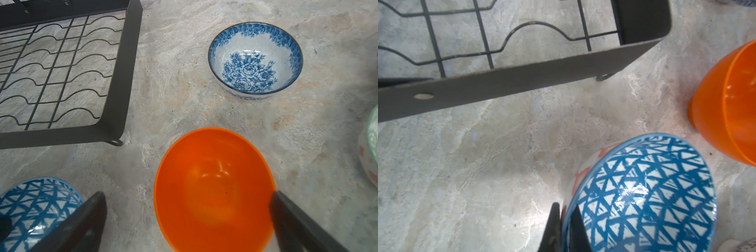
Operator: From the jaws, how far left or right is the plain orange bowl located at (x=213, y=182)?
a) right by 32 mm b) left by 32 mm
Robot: a
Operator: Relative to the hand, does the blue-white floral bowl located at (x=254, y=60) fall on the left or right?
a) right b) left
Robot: a
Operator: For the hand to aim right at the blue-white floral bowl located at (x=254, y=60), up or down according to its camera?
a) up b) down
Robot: a
